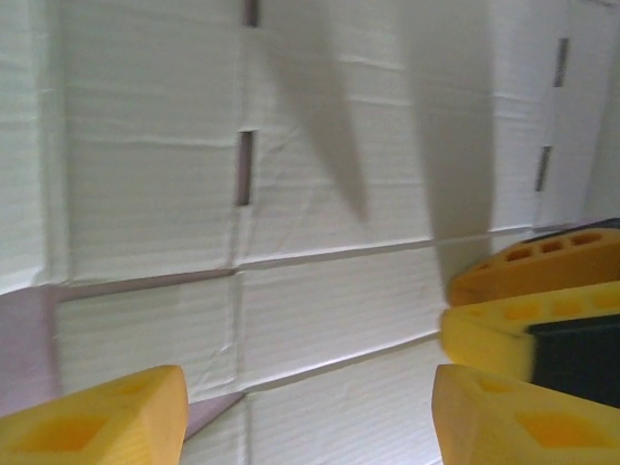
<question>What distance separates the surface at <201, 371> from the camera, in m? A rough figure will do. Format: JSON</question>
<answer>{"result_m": 0.12}</answer>
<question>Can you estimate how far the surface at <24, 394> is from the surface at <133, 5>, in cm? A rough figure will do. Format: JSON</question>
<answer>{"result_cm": 9}</answer>
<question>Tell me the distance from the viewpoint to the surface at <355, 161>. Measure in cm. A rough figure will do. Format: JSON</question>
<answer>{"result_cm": 14}</answer>
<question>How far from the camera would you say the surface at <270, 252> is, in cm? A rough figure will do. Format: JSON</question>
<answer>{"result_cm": 13}</answer>
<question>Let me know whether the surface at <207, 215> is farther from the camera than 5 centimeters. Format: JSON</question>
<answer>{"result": true}</answer>
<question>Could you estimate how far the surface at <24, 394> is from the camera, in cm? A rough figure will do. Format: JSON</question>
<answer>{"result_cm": 10}</answer>
